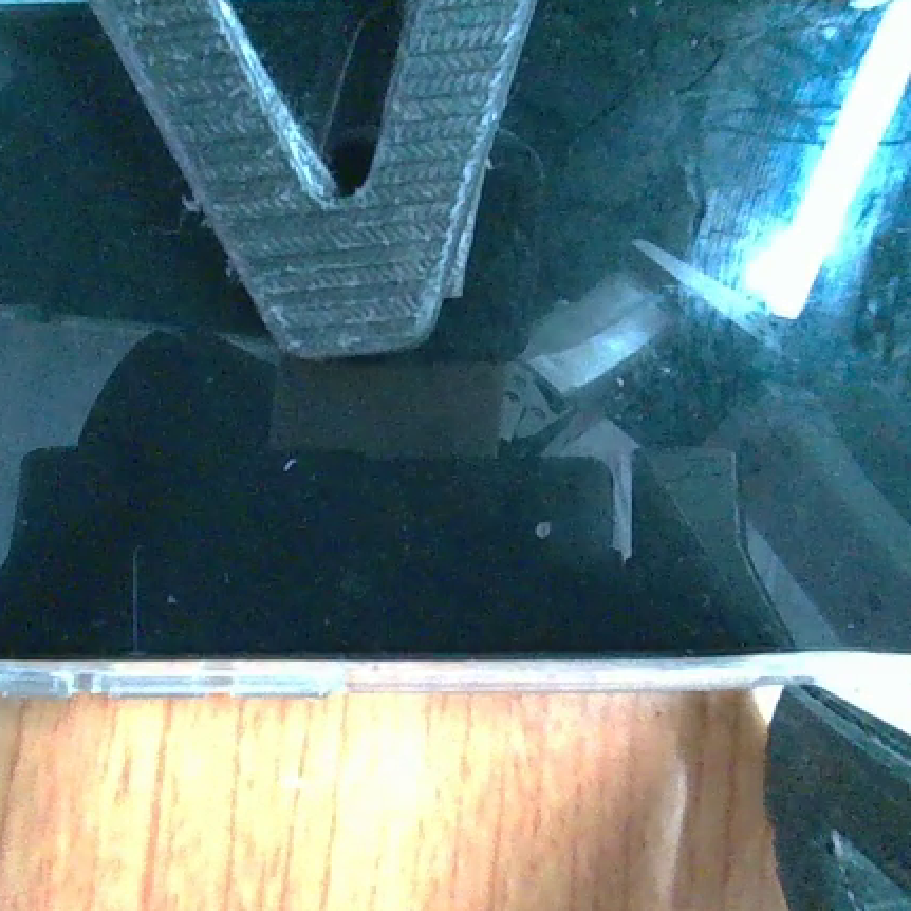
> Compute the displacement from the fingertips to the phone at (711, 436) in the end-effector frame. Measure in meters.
0.037 meters right, 0.034 meters up, 0.010 meters forward
